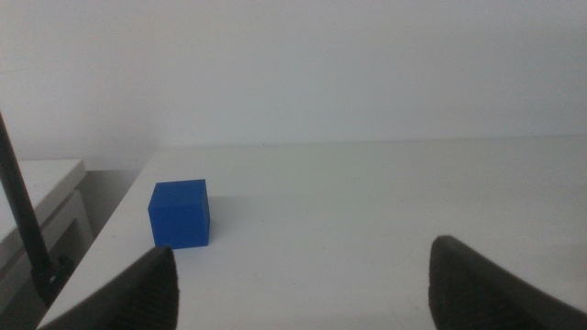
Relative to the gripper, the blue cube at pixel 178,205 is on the left.
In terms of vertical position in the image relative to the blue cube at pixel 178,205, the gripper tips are further down.
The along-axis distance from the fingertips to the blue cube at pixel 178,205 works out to 25.5 cm.
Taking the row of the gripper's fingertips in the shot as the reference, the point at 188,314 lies below it.
